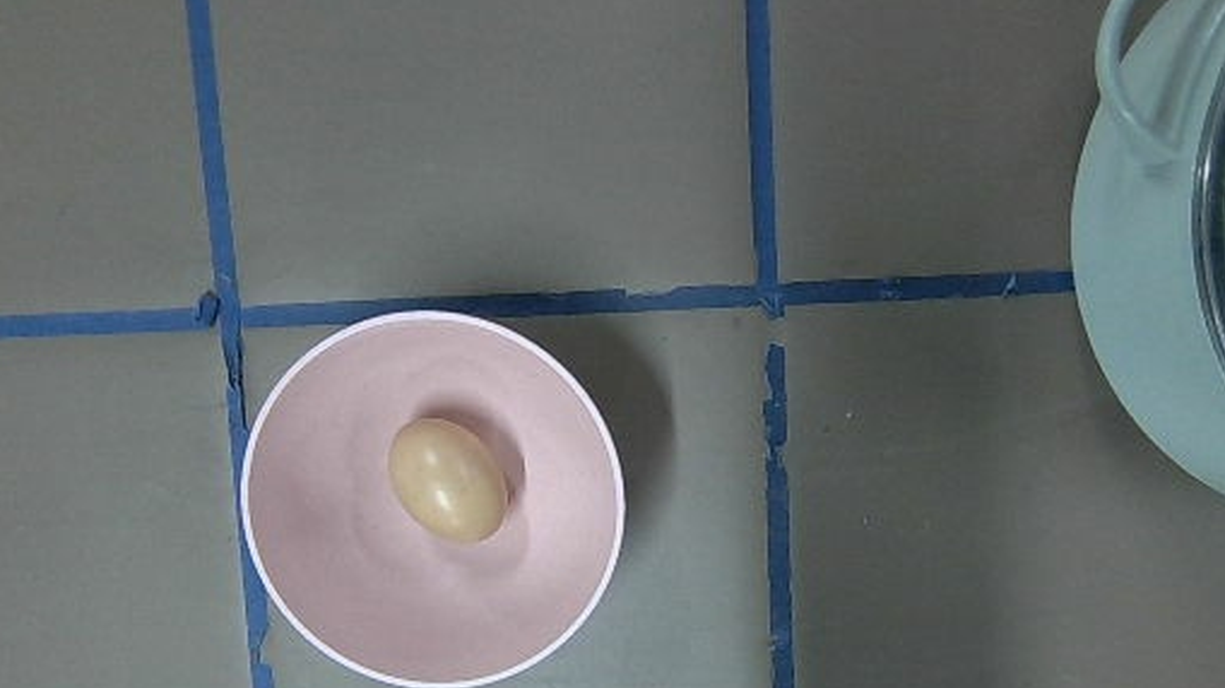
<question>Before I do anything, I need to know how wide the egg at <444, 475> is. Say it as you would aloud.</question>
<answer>four centimetres</answer>
